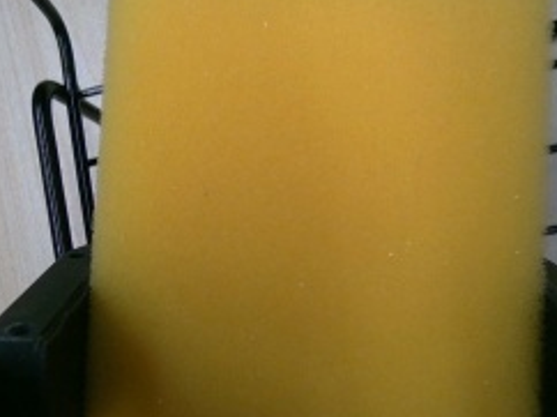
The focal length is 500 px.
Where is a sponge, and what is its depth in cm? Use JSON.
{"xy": [314, 222], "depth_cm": 6.7}
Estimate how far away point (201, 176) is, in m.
0.067
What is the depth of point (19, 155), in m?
0.163
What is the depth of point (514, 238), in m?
0.069
